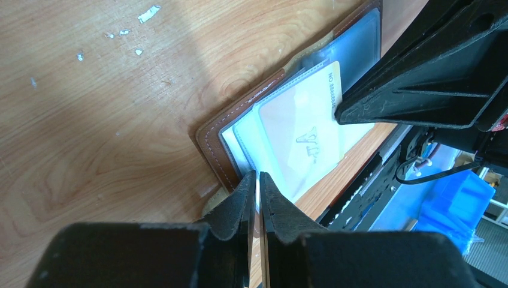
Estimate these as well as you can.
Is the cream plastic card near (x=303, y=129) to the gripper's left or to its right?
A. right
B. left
A.
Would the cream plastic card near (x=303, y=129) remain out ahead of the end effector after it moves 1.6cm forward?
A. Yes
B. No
A.
